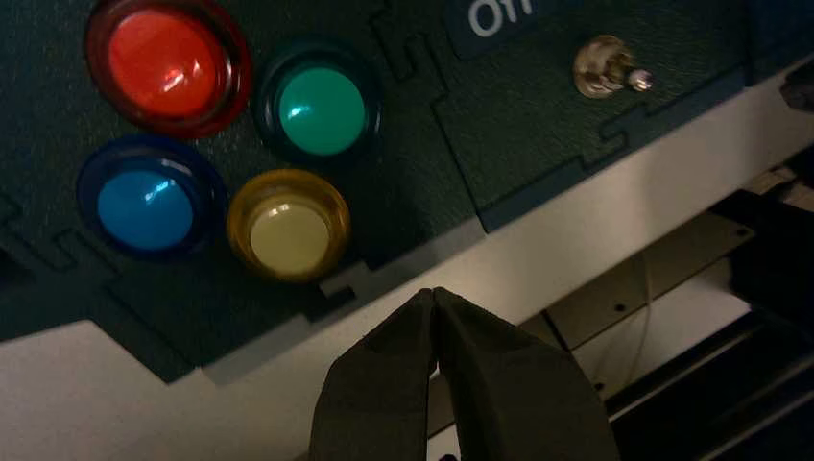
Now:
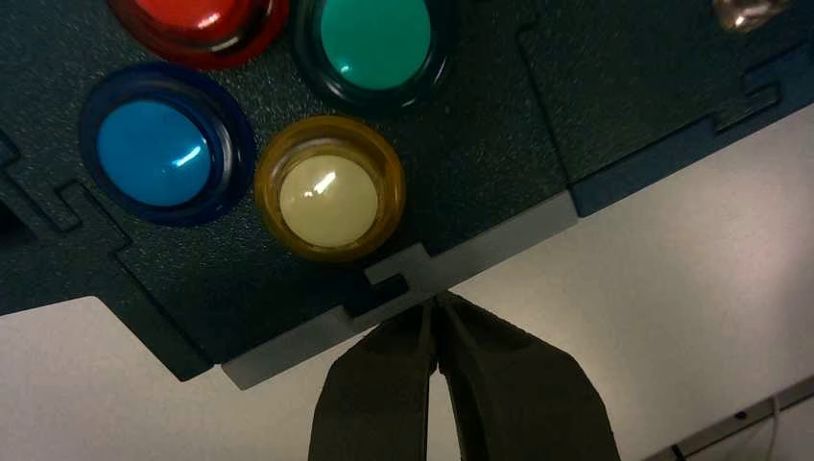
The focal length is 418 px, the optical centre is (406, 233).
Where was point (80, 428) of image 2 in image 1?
out of view
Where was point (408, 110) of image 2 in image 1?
moved
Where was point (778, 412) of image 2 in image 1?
[651, 301]
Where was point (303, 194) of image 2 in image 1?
moved
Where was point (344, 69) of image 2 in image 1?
moved
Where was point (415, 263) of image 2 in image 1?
moved
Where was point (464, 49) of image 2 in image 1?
moved
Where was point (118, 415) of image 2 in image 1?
out of view
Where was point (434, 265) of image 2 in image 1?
moved
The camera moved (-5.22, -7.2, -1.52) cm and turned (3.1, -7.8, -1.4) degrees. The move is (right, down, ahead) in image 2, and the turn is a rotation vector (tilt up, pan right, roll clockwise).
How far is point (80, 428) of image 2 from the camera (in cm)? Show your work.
In image 1: out of view, so can't triangulate
Depth ≈ 21.6 cm
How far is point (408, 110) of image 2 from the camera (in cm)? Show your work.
In image 1: it moved, so can't triangulate
Depth ≈ 8.8 cm
